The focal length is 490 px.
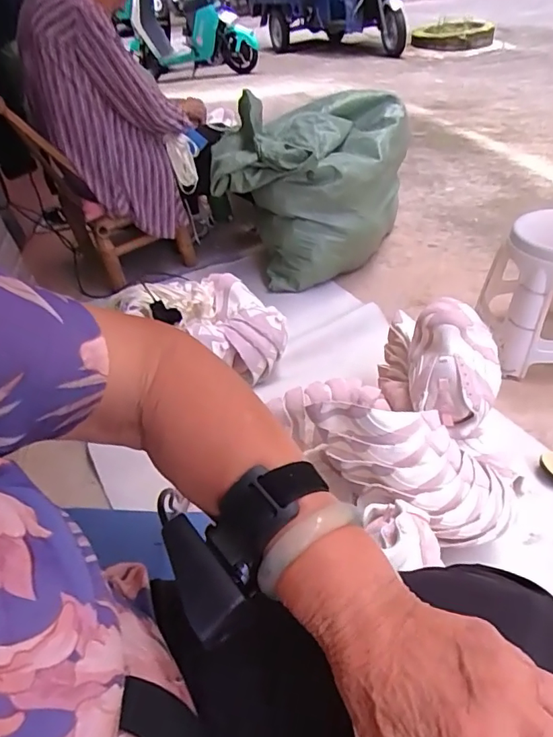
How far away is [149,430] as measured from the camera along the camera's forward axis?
0.30 metres

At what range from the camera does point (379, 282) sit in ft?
5.13

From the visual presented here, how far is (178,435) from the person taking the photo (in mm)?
286

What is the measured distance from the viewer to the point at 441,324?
790 millimetres

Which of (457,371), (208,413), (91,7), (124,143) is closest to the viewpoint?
(208,413)

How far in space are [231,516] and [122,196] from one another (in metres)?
1.34

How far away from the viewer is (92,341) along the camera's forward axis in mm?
263

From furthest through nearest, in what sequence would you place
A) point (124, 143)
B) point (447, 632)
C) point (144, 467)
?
1. point (124, 143)
2. point (144, 467)
3. point (447, 632)

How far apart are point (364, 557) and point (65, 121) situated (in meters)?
1.39

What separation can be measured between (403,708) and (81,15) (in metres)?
1.45

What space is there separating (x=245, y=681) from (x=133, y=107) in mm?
1351

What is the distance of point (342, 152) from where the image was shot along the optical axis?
4.472ft

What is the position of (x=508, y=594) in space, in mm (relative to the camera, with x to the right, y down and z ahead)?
(152, 147, 301)

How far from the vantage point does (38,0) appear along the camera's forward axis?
1.20m

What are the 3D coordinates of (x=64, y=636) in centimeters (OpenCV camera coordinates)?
(-8.7, 11.1, 20.6)

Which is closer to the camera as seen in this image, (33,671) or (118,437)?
(33,671)

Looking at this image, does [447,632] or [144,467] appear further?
[144,467]

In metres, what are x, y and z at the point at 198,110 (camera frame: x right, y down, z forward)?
(-0.229, -0.775, 1.515)

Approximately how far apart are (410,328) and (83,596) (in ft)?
2.87

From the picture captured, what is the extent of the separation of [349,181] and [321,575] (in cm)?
131.7

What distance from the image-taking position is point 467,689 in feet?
0.64

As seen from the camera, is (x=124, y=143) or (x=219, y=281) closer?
(x=219, y=281)

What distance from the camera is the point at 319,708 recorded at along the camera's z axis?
313 millimetres
